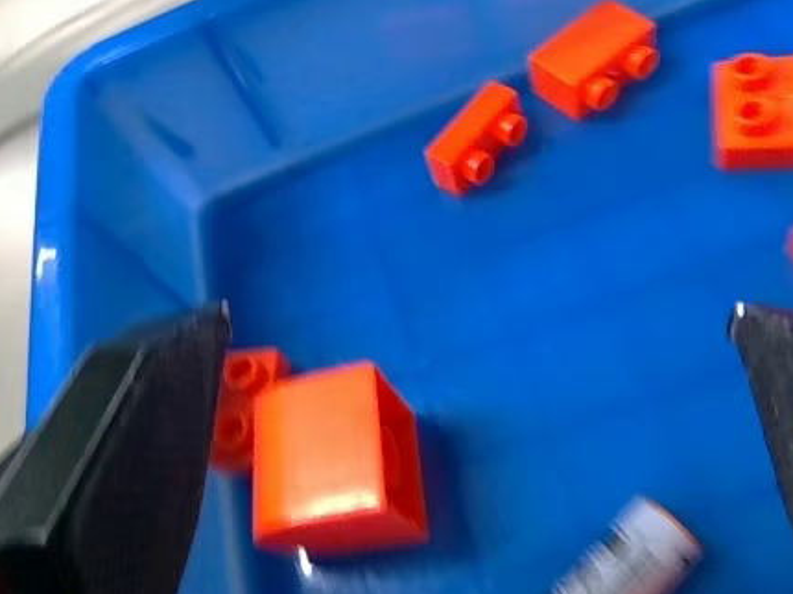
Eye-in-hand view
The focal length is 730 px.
(1) What's the minimum gripper opening that fits around the rounded orange plastic block at pixel x=336, y=458, in mm?
Solution: 38
(2) Find the depth of the battery at pixel x=648, y=554. [mm]
Solution: 144
